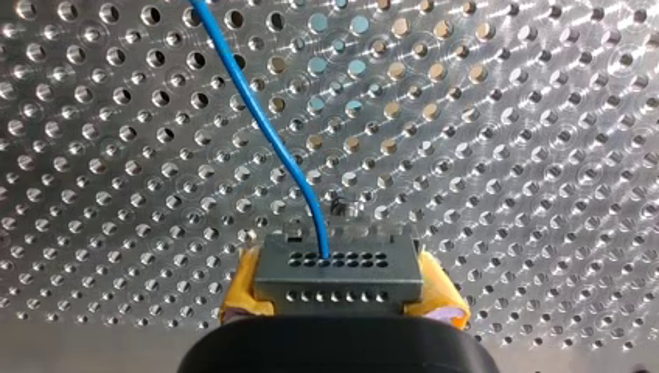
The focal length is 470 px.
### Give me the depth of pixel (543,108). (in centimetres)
It's roughly 24.2 centimetres from the lens.

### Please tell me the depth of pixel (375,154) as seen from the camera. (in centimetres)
Maybe 25.6 centimetres.

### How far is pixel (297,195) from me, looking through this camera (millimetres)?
270 millimetres, roughly.

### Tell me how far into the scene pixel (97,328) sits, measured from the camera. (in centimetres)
31.8 centimetres, roughly.

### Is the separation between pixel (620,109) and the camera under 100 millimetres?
No

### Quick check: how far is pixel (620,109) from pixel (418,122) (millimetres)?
My estimate is 103 millimetres.

